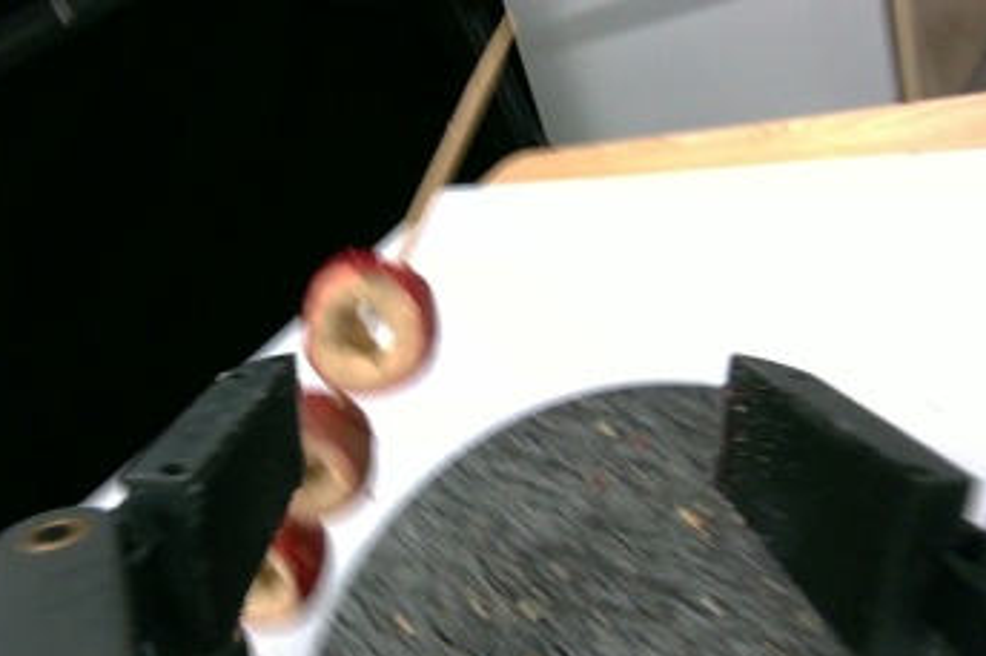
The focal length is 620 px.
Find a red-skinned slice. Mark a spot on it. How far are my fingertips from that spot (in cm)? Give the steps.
Where the fingertips would meet: at (503, 391), depth ≈ 11.2 cm
Red-skinned slice: at (336, 428), depth ≈ 14.3 cm
Forward = object depth - fingertip depth = 14.3 - 11.2 = 3.1 cm
Right of the fingertips ≈ -3.6 cm
Down from the fingertips ≈ 1.1 cm
Straight-line distance = √(forward² + right² + down²) = √(3.1² + (-3.6)² + 1.1²) = 4.9 cm
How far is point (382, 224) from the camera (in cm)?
153.8
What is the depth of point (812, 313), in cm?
27.2
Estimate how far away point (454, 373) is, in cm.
38.3
